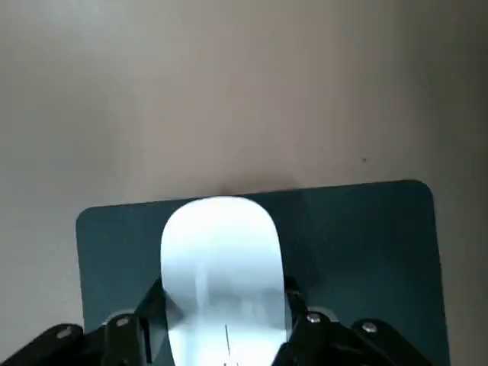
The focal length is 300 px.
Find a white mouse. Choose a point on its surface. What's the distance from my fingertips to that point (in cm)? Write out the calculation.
Where the fingertips would meet: at (228, 287), depth ≈ 15.6 cm
White mouse: at (221, 258), depth ≈ 13.9 cm
Forward = object depth - fingertip depth = 13.9 - 15.6 = -1.7 cm
Right of the fingertips ≈ -0.3 cm
Down from the fingertips ≈ -1.9 cm
Distance = √(forward² + right² + down²) = √((-1.7)² + (-0.3)² + (-1.9)²) = 2.6 cm
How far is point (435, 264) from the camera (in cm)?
15.9
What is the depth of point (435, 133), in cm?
16.1
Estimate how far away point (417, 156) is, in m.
0.161
